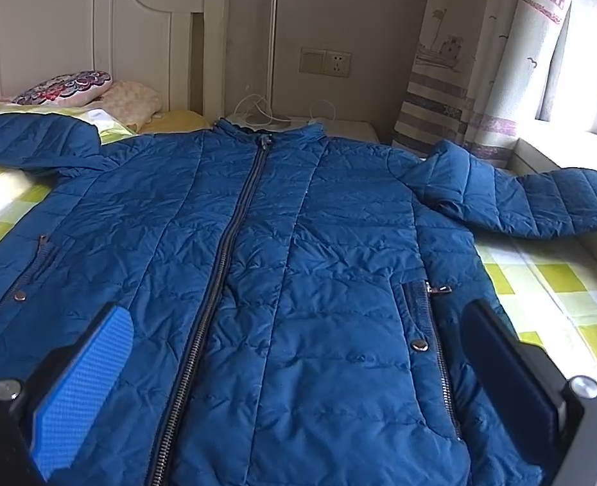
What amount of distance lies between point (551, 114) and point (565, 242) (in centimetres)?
53.7

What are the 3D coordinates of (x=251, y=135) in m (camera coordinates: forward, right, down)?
(0.668, -0.081, -0.185)

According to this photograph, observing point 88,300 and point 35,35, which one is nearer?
point 88,300

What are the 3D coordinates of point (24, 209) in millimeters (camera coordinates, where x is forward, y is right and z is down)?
(435, -364, -33)

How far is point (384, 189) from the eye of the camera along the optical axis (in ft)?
1.698

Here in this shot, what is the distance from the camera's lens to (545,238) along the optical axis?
44.7 centimetres

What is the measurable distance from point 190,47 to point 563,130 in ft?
3.891

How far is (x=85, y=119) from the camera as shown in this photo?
65.4 centimetres

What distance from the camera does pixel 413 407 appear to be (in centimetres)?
24.8

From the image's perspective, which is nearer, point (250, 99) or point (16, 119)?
point (16, 119)

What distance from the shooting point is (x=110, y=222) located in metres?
0.419

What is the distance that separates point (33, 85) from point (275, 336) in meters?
1.591

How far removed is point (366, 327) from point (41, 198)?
1.482ft

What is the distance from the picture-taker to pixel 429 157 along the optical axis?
54.5cm

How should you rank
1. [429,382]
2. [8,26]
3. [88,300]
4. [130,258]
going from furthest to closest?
[8,26] > [130,258] > [88,300] > [429,382]

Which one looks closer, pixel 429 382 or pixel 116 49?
pixel 429 382

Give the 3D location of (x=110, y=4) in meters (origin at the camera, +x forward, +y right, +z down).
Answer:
(1.107, -0.681, -0.830)

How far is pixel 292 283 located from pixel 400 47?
116.1cm

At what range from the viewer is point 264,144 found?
643 mm

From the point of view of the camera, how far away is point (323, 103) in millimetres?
1330

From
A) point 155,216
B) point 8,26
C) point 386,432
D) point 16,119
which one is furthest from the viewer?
point 8,26

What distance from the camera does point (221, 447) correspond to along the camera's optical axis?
212 millimetres

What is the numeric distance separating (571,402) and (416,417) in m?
0.195
